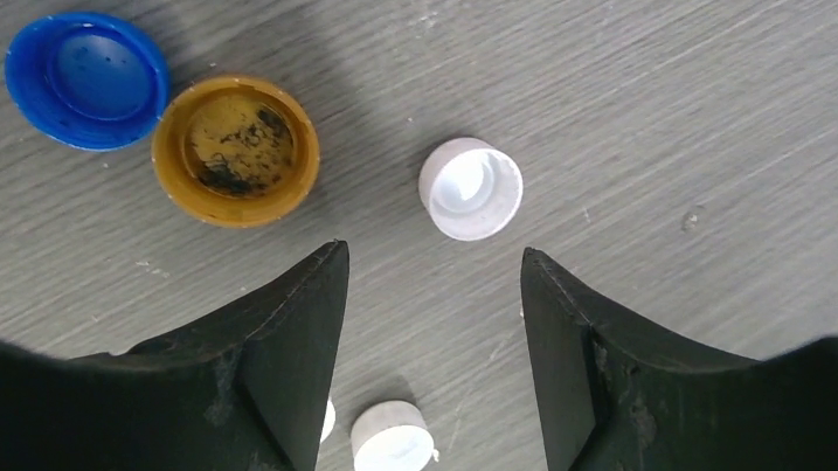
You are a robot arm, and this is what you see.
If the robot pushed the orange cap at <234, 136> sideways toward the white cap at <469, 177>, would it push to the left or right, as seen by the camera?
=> right
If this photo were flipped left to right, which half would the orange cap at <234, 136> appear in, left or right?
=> right
